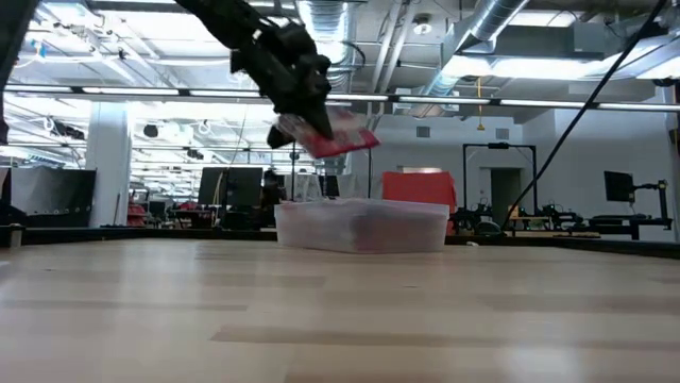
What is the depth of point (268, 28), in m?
0.564
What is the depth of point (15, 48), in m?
0.421
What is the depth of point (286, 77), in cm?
55.4
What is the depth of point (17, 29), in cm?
41.0
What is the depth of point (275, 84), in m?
0.553
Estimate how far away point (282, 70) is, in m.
0.558
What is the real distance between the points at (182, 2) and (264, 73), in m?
0.162
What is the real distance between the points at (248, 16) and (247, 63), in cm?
7.0
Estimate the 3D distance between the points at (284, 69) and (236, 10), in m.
0.112
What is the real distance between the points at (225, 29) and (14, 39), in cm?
26.0
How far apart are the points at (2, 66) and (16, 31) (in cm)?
4.6
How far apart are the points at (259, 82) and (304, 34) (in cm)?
12.7
